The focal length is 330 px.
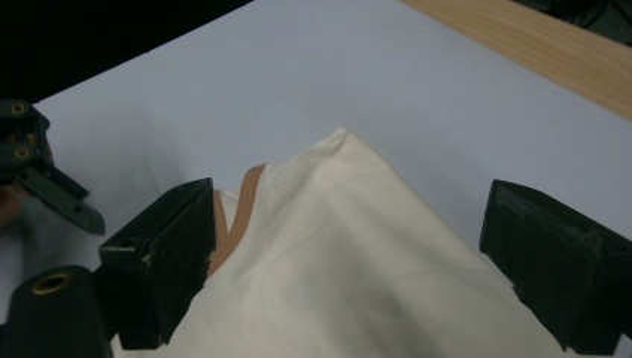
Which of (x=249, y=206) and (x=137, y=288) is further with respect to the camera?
(x=249, y=206)

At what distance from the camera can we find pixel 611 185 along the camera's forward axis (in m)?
0.182

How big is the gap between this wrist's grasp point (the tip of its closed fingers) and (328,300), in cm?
8.5

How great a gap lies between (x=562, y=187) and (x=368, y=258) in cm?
12.0

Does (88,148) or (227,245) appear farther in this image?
(88,148)

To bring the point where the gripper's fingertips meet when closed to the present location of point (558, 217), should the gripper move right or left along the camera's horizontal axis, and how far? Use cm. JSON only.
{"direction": "right", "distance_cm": 4.3}

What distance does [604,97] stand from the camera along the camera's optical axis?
246 mm

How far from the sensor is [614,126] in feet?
0.671

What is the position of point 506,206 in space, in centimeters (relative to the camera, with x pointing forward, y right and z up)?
(8.3, 4.9, -0.7)

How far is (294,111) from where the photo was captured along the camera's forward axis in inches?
10.41

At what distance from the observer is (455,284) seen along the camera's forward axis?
0.547ft

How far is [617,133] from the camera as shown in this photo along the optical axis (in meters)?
0.201

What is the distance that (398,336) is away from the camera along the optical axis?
0.158 metres

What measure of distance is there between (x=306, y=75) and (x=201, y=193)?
0.225 metres

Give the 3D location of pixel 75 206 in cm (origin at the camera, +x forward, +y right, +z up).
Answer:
(14.6, -10.9, -1.3)

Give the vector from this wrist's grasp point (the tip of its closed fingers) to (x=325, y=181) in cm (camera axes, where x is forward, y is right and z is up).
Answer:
(10.6, -0.2, 0.5)

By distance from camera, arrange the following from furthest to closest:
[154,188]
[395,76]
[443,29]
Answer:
[443,29]
[395,76]
[154,188]

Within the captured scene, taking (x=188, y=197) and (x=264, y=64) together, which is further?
(x=264, y=64)

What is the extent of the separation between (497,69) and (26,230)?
38.2 centimetres

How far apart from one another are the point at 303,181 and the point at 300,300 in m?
0.079

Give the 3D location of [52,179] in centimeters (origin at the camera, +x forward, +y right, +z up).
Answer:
(15.9, -13.0, -0.1)

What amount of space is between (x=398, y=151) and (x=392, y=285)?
9.2 cm

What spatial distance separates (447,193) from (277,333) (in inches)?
4.99

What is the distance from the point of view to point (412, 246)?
0.182 metres

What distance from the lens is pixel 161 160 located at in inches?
10.20

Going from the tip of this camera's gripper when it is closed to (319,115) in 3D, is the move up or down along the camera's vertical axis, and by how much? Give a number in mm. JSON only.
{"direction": "up", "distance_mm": 56}

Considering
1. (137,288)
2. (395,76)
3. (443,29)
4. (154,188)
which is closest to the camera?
(137,288)
